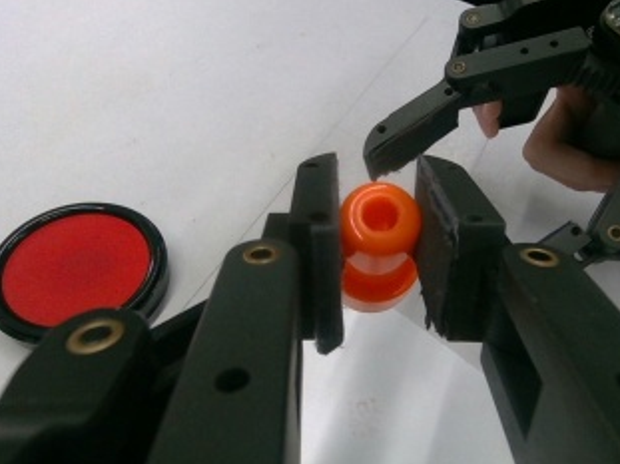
Question: What's the distance to the spot at (581, 128) from the camera position? (in centimeters) Reply in plain English.
Answer: The spot at (581, 128) is at a depth of 18.8 cm.

Question: Which one's nearer, the spot at (2, 104) or the spot at (208, 235)? Reply in plain English.
Answer: In the comparison between the spot at (2, 104) and the spot at (208, 235), the closer to the camera is the spot at (208, 235).

Question: Which of the spot at (310, 116) and the spot at (503, 82) is at the front, depth-wise? Reply in plain English.
Answer: From the camera's viewpoint, the closer of the spot at (310, 116) and the spot at (503, 82) is the spot at (503, 82).

Question: Give me the range from the camera to the spot at (0, 78). (in centimeters) Reply in plain English.
Answer: The spot at (0, 78) appears at a camera distance of 26.8 cm.

Question: How far does the camera sit from the spot at (178, 178)? (in centimeters) Reply in plain English.
Answer: In camera coordinates, the spot at (178, 178) has a depth of 23.9 cm.

